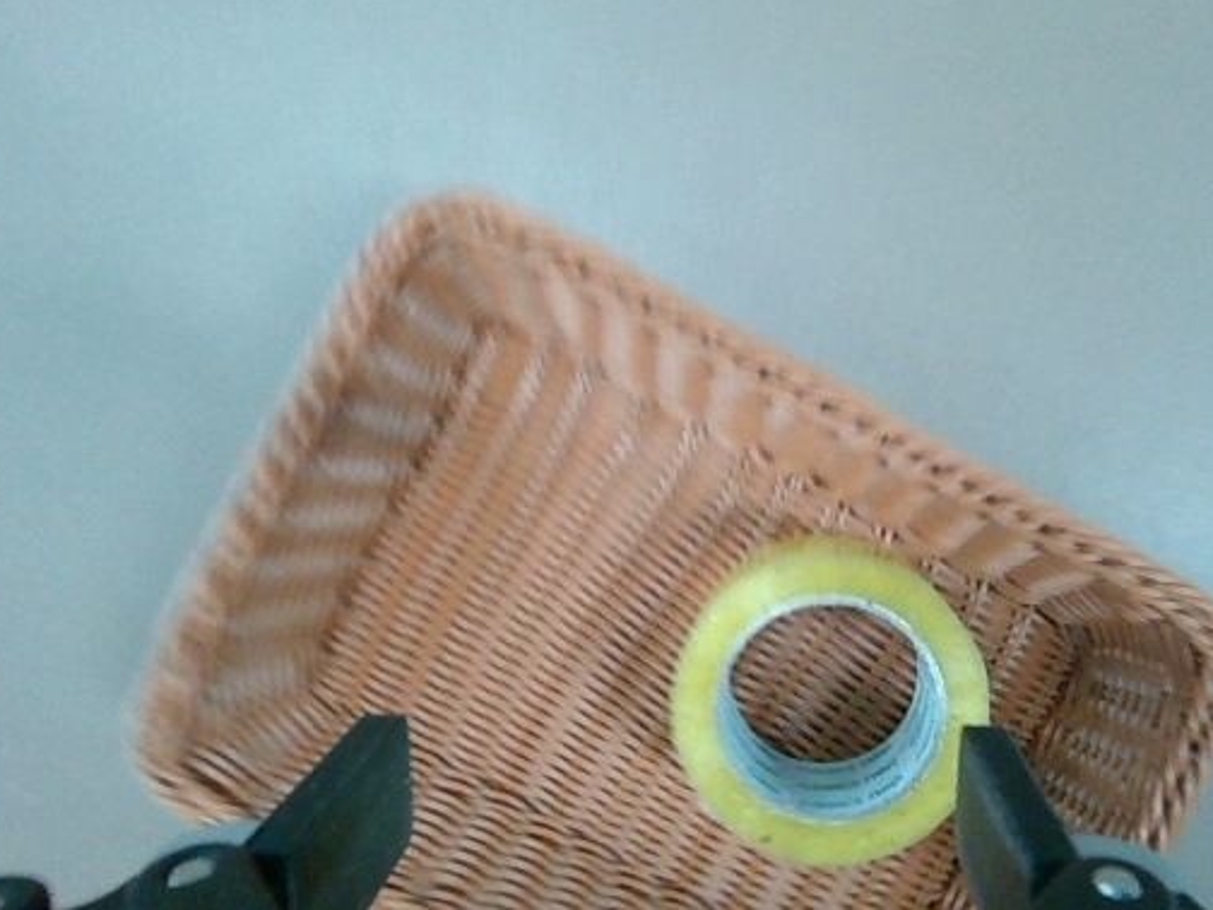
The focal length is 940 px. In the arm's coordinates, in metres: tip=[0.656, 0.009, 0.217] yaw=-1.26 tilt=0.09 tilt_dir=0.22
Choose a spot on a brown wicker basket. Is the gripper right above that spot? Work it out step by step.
Brown wicker basket: at (525, 453)
Spot straight below the gripper: (712, 598)
Error right in the picture ≈ -0.076 m
Error up in the picture ≈ 0.052 m
Picture right, in the arm's axes = (cos(yaw), sin(yaw)) = (cos(-1.26), sin(-1.26)) = (0.306, -0.952)
Picture up, in the arm's axes = (-sin(yaw), cos(yaw)) = (0.952, 0.306)
Move = error right * picture right + error up * picture up = -0.076 * (0.306, -0.952) + 0.052 * (0.952, 0.306) = (0.026, 0.088) m
New position = tip + move = (0.656, 0.009) + (0.026, 0.088) = (0.682, 0.097) m
Length of the move = sqrt(0.026^2 + 0.088^2) = 0.092 m
Lined up (within 0.02 m)? 0.092 >= 0.02, so no
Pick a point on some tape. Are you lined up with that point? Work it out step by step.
Tape: at (858, 810)
Spot straight below the gripper: (712, 598)
Error right in the picture ≈ 0.050 m
Error up in the picture ≈ -0.077 m
Picture right, in the arm's axes = (cos(yaw), sin(yaw)) = (cos(-1.26), sin(-1.26)) = (0.306, -0.952)
Picture up, in the arm's axes = (-sin(yaw), cos(yaw)) = (0.952, 0.306)
Move = error right * picture right + error up * picture up = 0.050 * (0.306, -0.952) + (-0.077) * (0.952, 0.306) = (-0.058, -0.071) m
New position = tip + move = (0.656, 0.009) + (-0.058, -0.071) = (0.598, -0.062) m
Length of the move = sqrt((-0.058)^2 + (-0.071)^2) = 0.092 m
Lined up (within 0.02 m)? 0.092 >= 0.02, so no
